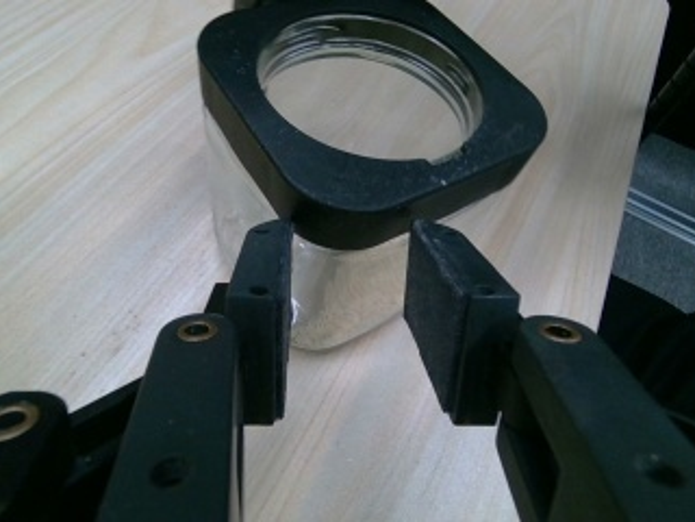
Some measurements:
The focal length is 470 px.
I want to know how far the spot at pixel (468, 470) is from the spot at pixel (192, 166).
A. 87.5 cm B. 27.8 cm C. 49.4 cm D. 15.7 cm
D.
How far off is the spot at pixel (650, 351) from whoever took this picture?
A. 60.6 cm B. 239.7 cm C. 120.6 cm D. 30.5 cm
D.
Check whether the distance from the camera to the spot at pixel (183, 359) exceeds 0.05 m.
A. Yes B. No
A.
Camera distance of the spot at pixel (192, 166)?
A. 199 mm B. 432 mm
A.
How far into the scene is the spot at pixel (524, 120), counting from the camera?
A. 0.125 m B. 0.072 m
A.
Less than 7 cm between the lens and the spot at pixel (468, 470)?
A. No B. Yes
A.
